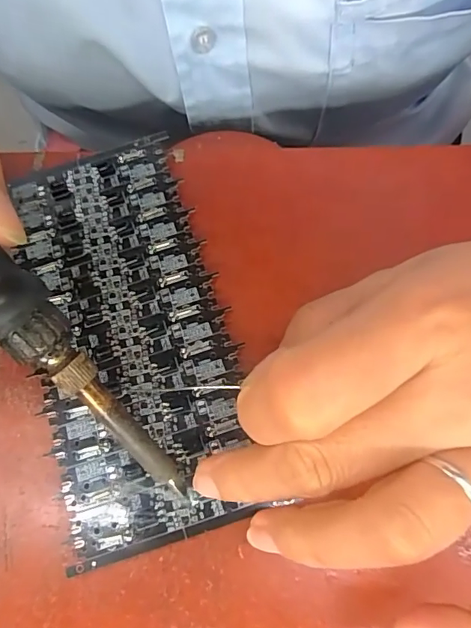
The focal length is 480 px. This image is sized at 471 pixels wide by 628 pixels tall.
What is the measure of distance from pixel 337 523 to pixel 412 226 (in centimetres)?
12.8

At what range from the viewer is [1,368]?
0.18 metres

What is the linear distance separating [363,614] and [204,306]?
0.392 feet

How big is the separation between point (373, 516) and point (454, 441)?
0.03m

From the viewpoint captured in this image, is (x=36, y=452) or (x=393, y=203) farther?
(x=393, y=203)

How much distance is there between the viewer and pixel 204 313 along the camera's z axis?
187 millimetres

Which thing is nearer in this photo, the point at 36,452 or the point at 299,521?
the point at 299,521

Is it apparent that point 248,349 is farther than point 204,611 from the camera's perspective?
Yes

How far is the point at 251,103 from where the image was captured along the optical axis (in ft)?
0.81

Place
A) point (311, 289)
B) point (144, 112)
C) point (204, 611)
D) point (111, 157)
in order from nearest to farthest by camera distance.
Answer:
point (204, 611) → point (311, 289) → point (111, 157) → point (144, 112)

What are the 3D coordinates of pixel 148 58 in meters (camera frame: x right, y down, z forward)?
(-0.039, -0.111, 0.220)

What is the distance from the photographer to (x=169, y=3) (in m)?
0.20

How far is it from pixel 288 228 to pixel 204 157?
55 mm

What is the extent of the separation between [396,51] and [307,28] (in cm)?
4.2

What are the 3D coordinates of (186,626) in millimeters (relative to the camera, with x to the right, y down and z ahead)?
(-16, 102, 145)

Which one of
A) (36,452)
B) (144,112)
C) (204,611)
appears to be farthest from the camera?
(144,112)

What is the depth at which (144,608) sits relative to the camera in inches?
5.79

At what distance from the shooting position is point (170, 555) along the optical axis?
0.15m

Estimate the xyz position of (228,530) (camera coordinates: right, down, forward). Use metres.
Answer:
(-0.003, 0.075, 0.158)

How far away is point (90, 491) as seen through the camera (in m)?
0.16

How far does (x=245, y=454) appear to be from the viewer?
13.4cm

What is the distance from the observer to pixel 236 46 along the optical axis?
8.60 inches

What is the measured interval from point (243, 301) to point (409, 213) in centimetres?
7.6
